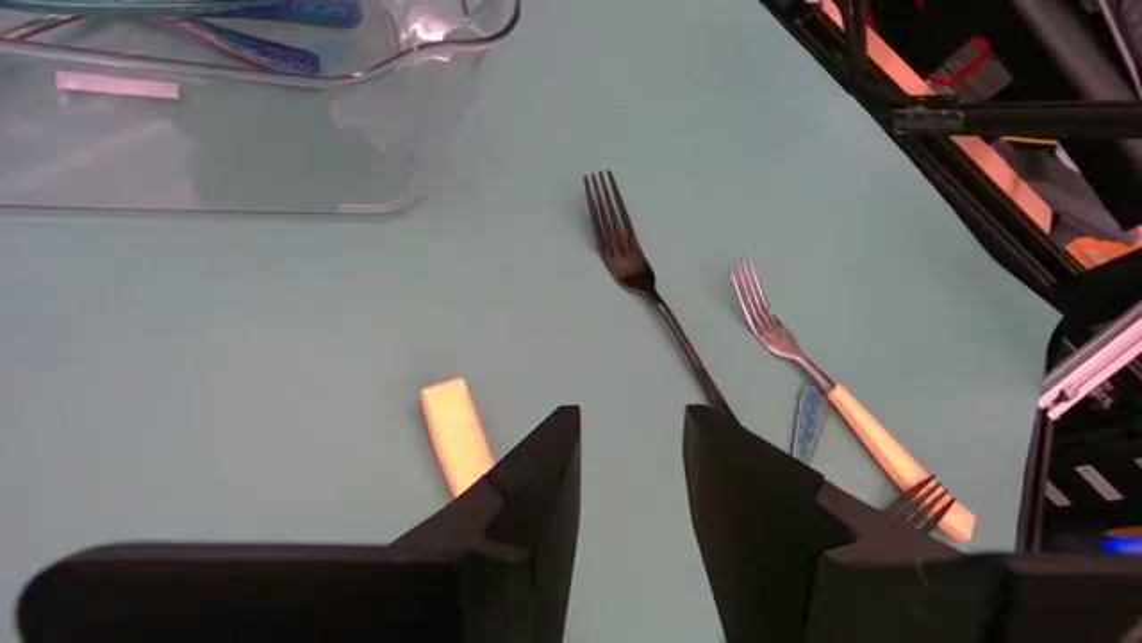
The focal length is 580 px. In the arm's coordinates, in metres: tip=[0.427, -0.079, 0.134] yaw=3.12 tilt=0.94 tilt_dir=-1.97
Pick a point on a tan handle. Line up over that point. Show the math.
Tan handle: pixel (877, 436)
Where the gripper would land: (440, 533)
Gap right in the picture ≈ 0.237 m
Gap up in the picture ≈ 0.066 m
Picture right, in the arm's axes = (cos(yaw), sin(yaw)) = (cos(3.12), sin(3.12)) = (-1.000, 0.022)
Picture up, in the arm's axes = (-sin(yaw), cos(yaw)) = (-0.022, -1.000)
Move = gap right × picture right + gap up × picture up = 0.237 × (-1.000, 0.022) + 0.066 × (-0.022, -1.000) = (-0.238, -0.061) m
New position = tip + move = (0.427, -0.079) + (-0.238, -0.061) = (0.189, -0.140) m
Length of the move = √((-0.238)² + (-0.061)²) = 0.246 m
Lined up already (within 0.02 m)? 0.246 ≥ 0.02, so no
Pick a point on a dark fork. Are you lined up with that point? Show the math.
Dark fork: pixel (636, 284)
Where the gripper would land: (440, 533)
Gap right in the picture ≈ 0.087 m
Gap up in the picture ≈ 0.130 m
Picture right, in the arm's axes = (cos(yaw), sin(yaw)) = (cos(3.12), sin(3.12)) = (-1.000, 0.022)
Picture up, in the arm's axes = (-sin(yaw), cos(yaw)) = (-0.022, -1.000)
Move = gap right × picture right + gap up × picture up = 0.087 × (-1.000, 0.022) + 0.130 × (-0.022, -1.000) = (-0.090, -0.128) m
New position = tip + move = (0.427, -0.079) + (-0.090, -0.128) = (0.337, -0.207) m
Length of the move = √((-0.090)² + (-0.128)²) = 0.156 m
Lined up (within 0.02 m)? 0.156 ≥ 0.02, so no
